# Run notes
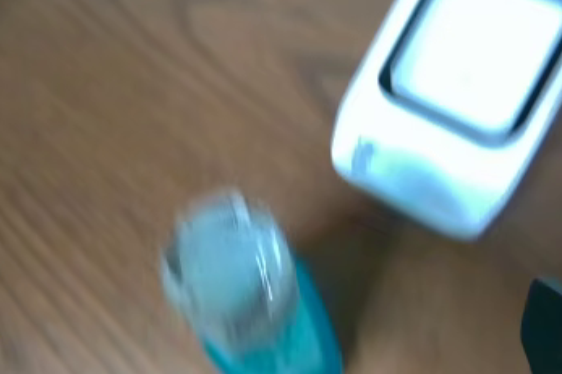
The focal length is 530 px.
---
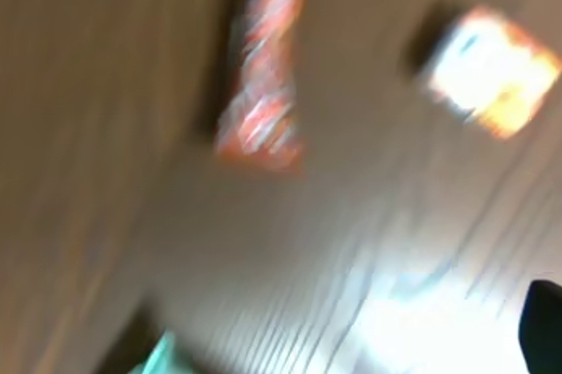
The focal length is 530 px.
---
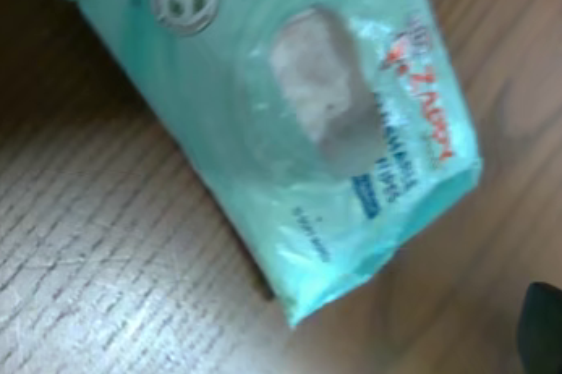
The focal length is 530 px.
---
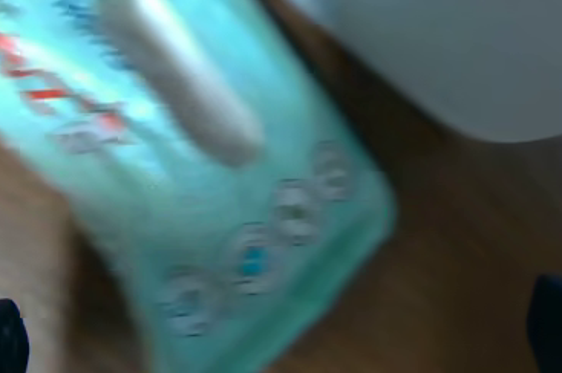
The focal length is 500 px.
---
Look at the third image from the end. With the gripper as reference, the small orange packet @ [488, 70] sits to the right.
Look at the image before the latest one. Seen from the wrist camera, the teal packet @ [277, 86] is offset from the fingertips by 0.9 centimetres right.
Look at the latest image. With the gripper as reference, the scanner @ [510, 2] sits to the right.
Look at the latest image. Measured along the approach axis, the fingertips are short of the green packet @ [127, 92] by 4.8 centimetres.
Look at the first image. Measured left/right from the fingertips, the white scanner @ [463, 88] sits 10.5 centimetres right.
